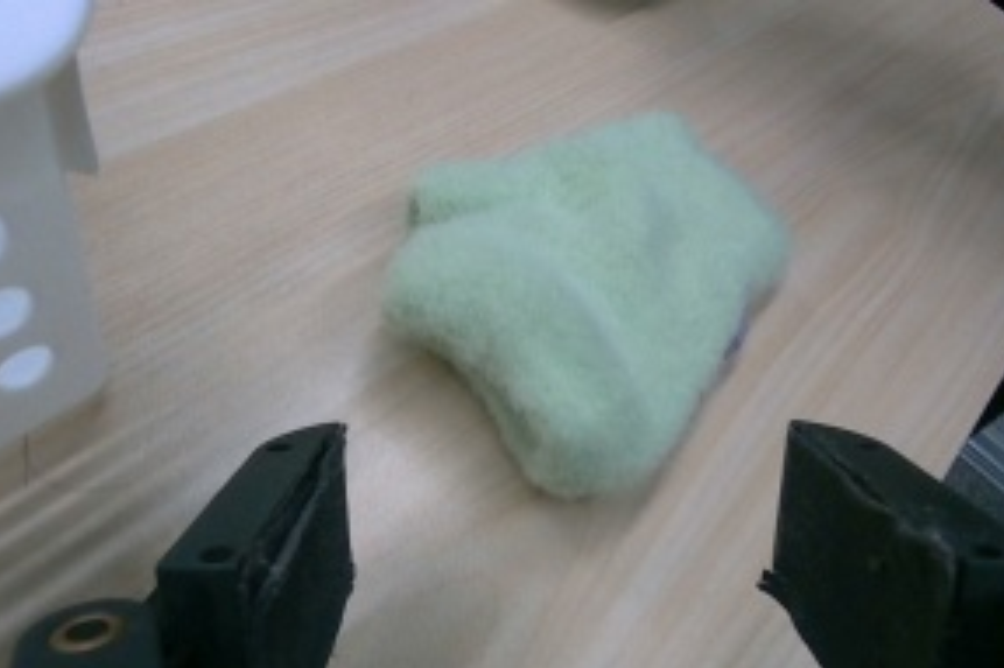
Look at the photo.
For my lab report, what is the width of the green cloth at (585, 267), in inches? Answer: Approx. 3.0 in
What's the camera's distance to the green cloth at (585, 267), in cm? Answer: Approx. 16.4 cm
